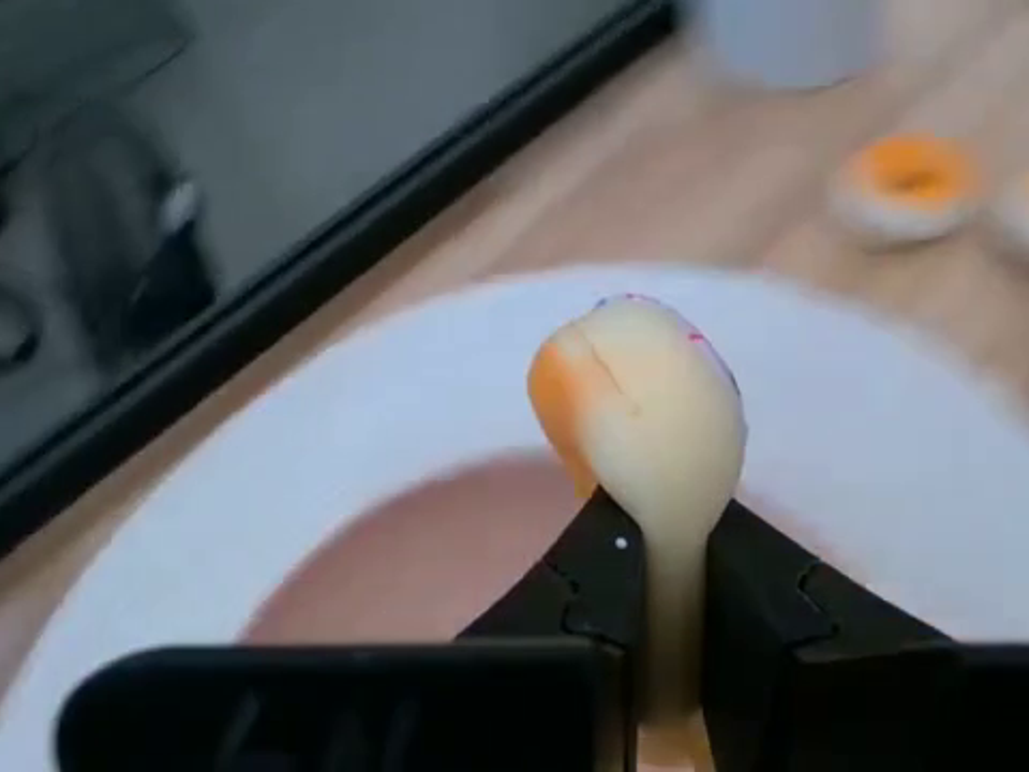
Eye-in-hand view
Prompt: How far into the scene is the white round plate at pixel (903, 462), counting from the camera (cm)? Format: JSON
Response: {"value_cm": 22.5}

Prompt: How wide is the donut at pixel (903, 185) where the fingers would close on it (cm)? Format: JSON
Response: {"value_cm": 5.1}

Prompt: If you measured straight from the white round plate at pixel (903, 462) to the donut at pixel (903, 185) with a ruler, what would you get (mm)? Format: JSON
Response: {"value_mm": 111}

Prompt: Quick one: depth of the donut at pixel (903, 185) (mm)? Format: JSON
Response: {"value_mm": 265}

